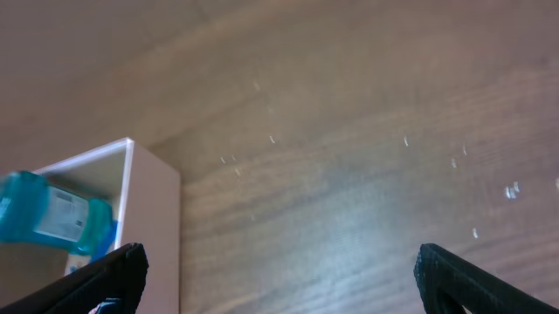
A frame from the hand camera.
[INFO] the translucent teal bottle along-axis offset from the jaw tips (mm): 195
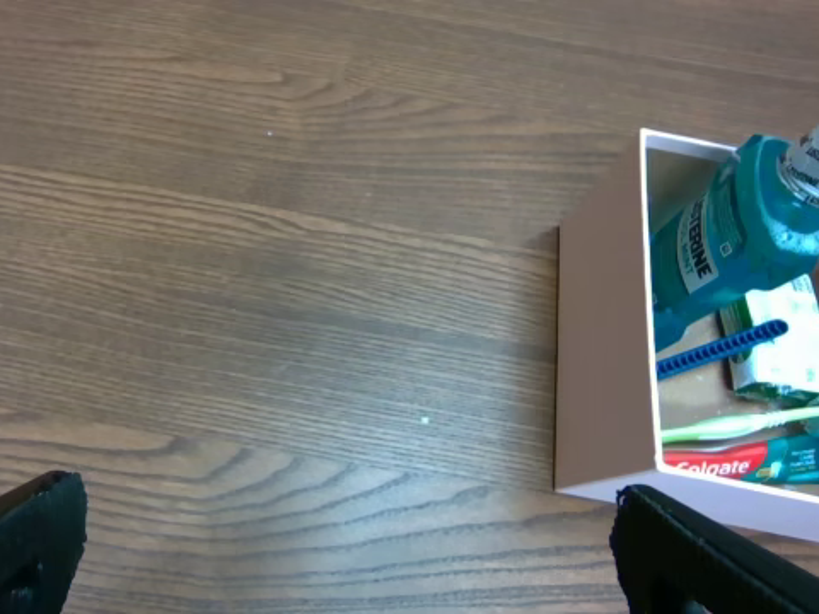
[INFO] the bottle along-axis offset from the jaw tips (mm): 179
